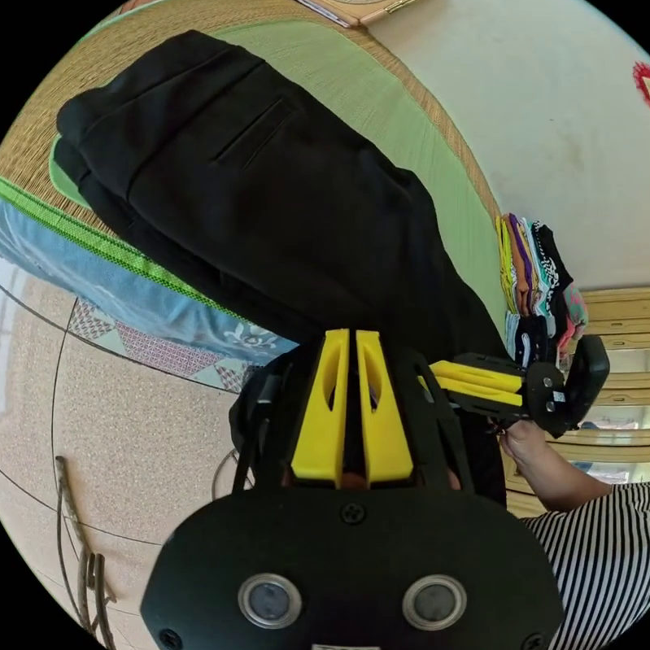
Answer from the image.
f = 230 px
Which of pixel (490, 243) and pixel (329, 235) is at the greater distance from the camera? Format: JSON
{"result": "pixel (490, 243)"}
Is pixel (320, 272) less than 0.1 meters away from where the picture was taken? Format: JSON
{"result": false}
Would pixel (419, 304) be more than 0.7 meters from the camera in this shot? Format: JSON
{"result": false}
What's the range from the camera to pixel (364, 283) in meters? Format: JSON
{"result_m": 0.310}
